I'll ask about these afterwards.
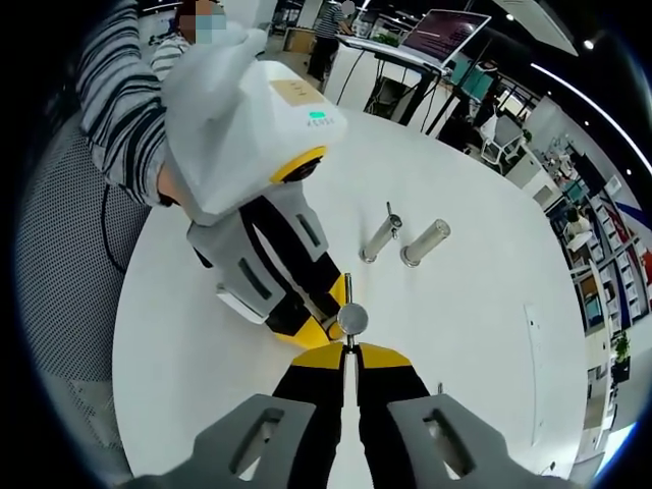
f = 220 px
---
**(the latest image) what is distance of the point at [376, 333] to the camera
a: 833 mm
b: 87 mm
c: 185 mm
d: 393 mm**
c

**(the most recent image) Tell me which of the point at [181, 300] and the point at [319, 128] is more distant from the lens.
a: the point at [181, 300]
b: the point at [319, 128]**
a

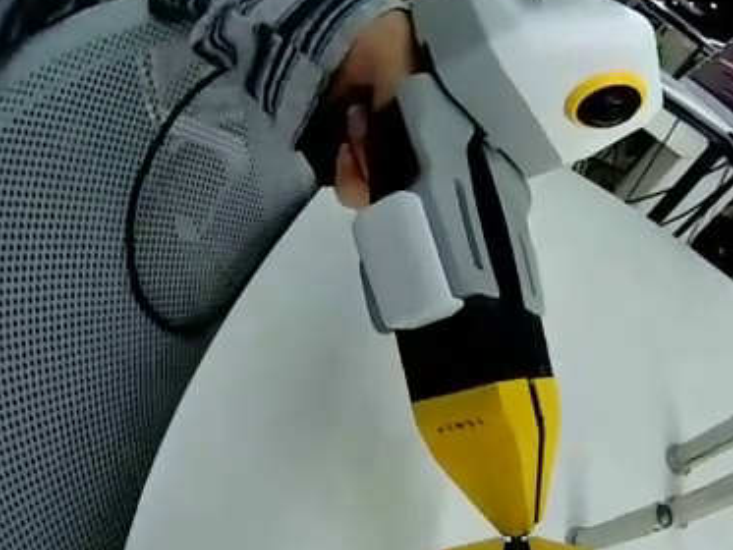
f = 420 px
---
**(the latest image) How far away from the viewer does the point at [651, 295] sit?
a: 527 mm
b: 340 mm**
b

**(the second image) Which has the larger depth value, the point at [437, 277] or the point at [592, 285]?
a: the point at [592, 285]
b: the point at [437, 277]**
a

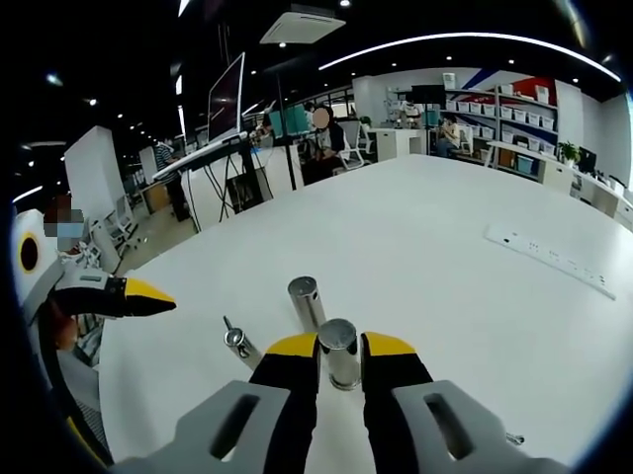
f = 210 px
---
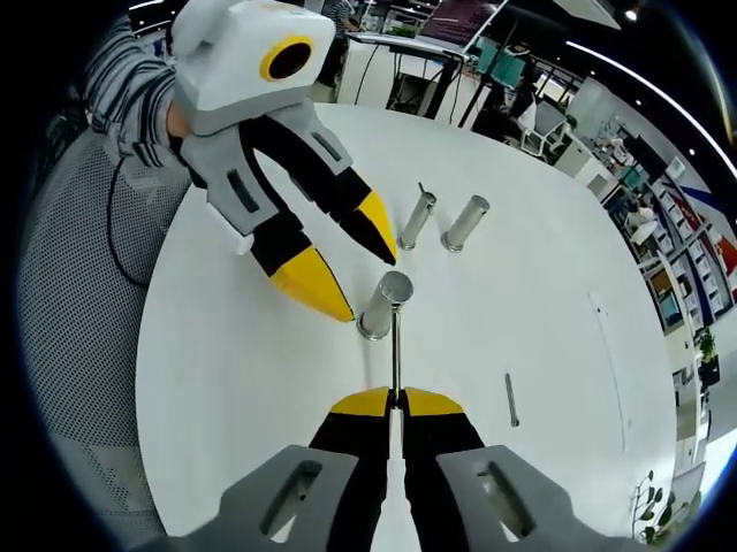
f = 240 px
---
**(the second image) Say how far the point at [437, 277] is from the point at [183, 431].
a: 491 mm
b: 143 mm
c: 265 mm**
b

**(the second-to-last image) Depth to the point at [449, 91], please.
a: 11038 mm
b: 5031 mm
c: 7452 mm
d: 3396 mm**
d

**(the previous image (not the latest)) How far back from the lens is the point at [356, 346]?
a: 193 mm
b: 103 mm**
b

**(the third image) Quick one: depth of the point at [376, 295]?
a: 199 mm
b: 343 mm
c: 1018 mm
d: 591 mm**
a

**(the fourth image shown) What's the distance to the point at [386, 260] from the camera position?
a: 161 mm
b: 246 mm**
a

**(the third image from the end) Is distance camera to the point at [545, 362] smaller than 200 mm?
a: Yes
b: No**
a

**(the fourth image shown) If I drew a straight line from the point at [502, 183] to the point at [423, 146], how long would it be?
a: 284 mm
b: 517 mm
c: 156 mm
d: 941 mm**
c

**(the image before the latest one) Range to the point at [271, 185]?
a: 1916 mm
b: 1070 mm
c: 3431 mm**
a

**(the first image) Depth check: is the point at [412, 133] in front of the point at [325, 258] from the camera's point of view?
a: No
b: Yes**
a

